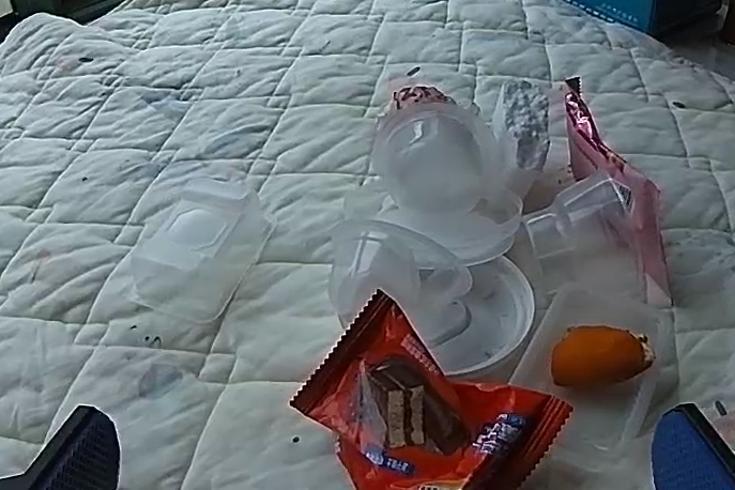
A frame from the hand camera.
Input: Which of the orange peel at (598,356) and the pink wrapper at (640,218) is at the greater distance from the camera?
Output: the pink wrapper
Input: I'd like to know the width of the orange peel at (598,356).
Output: ~0.030m
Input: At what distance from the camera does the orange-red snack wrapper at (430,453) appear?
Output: ~0.244m
